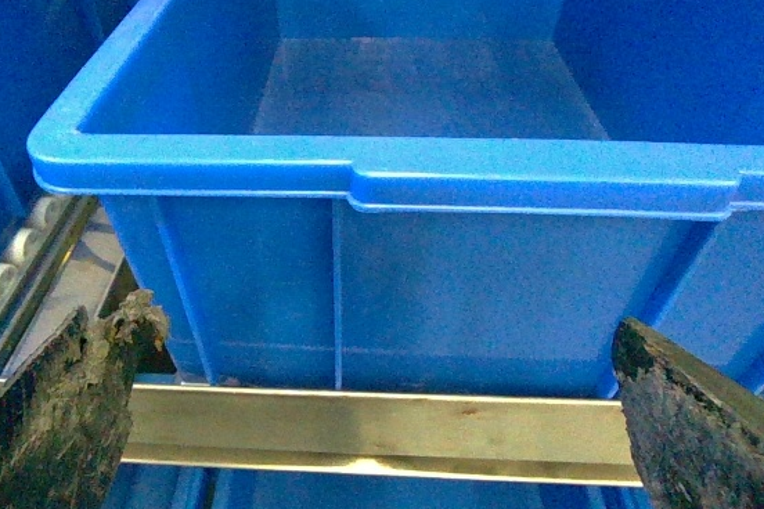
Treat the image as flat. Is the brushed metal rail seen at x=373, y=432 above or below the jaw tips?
Below
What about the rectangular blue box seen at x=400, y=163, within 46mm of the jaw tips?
Nope
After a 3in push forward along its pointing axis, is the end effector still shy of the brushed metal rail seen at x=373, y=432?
Yep
